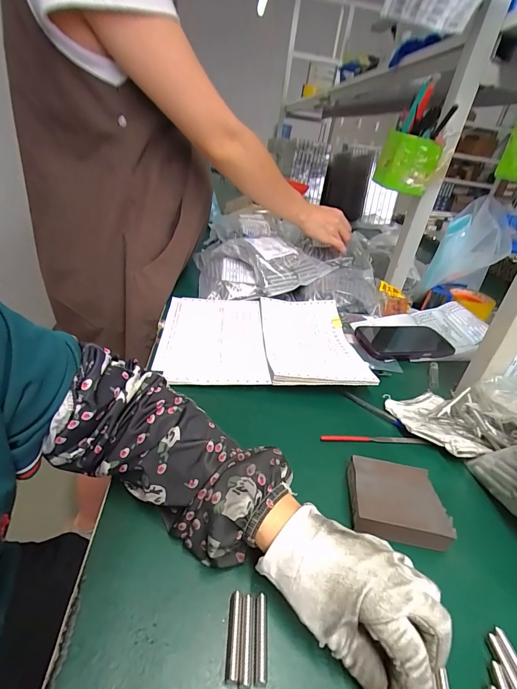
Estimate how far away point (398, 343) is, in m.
0.592
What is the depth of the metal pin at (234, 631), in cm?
23.2
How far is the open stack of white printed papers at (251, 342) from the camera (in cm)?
53.8
